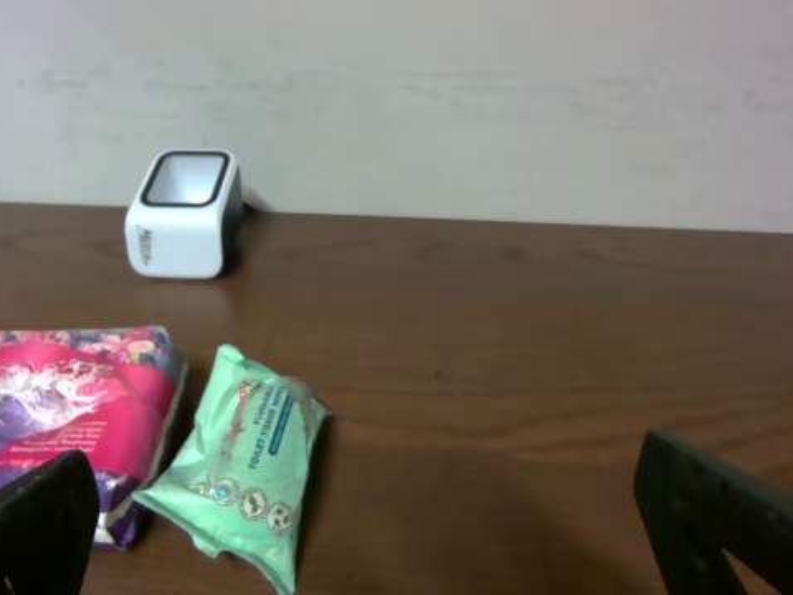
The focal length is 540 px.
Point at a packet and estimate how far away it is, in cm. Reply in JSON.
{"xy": [228, 490], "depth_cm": 24.3}
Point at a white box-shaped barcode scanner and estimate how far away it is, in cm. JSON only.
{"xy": [187, 207], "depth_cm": 46.4}
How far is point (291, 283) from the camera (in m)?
0.476
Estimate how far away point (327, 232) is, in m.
0.563
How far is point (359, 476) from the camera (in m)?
0.296
